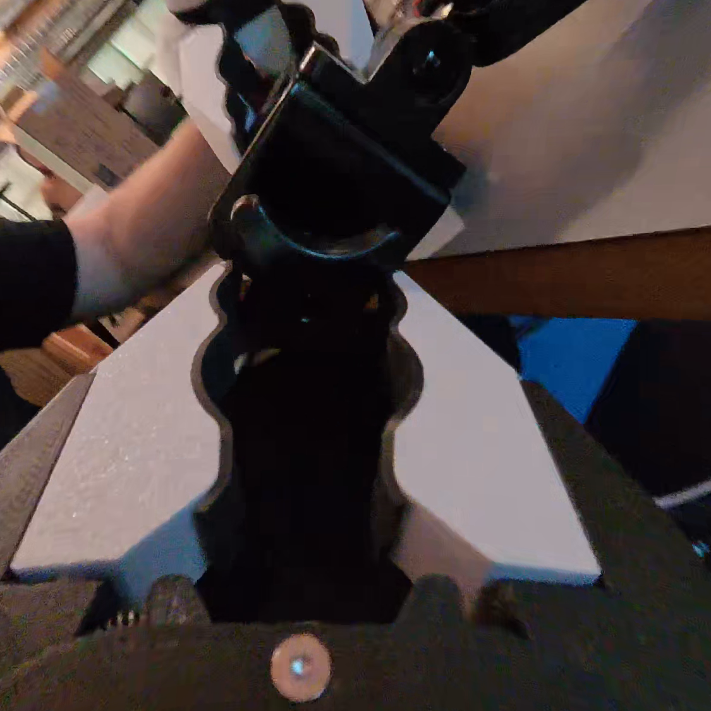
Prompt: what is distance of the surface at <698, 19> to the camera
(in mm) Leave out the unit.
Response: 139

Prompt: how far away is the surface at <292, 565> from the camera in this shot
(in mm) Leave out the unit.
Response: 381

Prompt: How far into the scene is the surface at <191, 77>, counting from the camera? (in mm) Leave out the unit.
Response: 211

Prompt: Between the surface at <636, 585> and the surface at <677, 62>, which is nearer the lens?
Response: surface at <636, 585>

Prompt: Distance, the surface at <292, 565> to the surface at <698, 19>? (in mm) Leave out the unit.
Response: 369

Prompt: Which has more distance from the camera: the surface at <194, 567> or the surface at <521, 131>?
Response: surface at <521, 131>

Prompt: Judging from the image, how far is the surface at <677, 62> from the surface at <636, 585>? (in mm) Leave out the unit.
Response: 134

